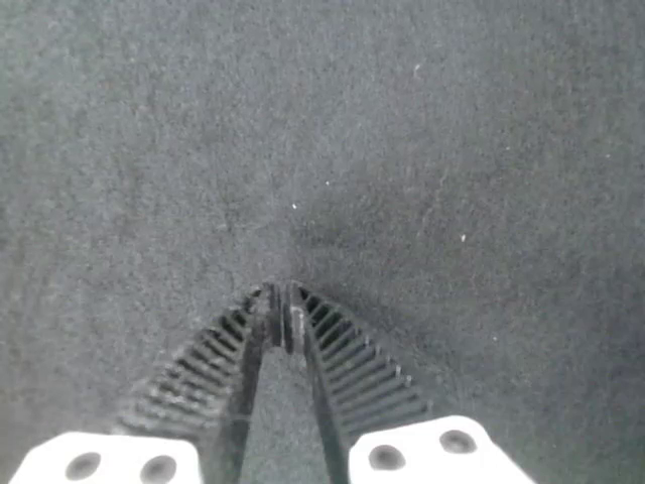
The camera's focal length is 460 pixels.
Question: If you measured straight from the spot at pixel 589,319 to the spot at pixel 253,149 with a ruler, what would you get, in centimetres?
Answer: 10.5 cm.

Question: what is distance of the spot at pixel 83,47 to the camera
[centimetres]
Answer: 12.2 cm.

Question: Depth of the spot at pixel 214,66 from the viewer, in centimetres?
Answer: 12.4 cm.

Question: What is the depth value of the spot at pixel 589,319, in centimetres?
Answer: 12.9 cm.

